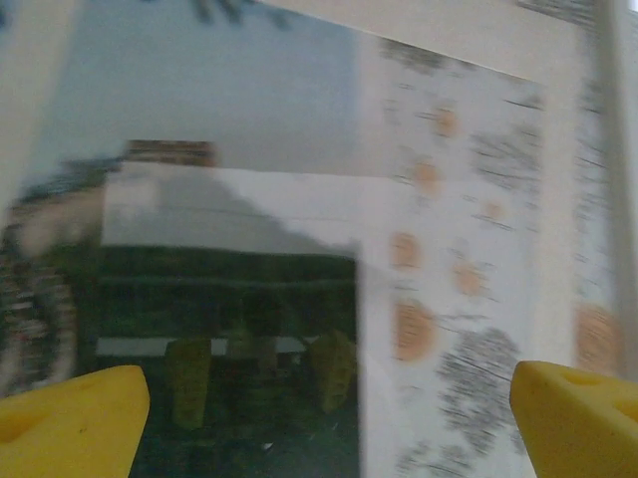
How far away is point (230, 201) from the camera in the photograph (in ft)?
0.605

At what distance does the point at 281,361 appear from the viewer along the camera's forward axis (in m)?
0.174

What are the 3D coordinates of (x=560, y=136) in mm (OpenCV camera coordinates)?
(141, -61, 228)

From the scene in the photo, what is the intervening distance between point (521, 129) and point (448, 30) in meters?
0.073

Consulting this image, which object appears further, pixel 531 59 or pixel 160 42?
pixel 531 59

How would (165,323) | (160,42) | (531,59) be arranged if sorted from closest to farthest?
(165,323), (160,42), (531,59)

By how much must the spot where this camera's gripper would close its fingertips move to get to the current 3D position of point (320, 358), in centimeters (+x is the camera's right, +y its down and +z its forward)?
(-0.3, 2.0, 8.4)

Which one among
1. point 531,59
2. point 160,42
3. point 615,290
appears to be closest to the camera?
point 160,42

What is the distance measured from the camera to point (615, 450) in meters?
0.062

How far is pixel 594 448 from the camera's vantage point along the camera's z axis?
2.64 inches

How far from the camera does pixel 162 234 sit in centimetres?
17.6

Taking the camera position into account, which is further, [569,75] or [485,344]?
[569,75]

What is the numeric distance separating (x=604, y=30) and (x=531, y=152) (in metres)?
0.110

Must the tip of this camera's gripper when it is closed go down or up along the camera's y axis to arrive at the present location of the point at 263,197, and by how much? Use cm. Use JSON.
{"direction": "up", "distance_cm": 5.5}

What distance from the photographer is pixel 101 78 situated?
0.184 meters

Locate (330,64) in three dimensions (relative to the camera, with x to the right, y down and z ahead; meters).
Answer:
(0.004, -0.094, 0.208)

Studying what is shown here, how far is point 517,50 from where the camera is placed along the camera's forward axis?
23.4 centimetres

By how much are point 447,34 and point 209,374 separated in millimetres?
226

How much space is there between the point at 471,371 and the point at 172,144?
182 mm

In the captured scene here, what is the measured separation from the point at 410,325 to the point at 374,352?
0.023m

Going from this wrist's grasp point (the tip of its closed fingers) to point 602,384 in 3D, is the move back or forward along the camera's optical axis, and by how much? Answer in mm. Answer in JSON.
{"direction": "back", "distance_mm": 18}

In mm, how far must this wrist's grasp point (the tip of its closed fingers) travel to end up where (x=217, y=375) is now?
92

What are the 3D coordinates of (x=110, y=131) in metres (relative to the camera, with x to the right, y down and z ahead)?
(-0.099, -0.050, 0.180)

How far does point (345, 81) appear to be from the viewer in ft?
0.681

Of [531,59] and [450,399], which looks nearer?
[450,399]

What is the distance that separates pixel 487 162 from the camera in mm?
215

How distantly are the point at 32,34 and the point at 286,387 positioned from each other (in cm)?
20.3
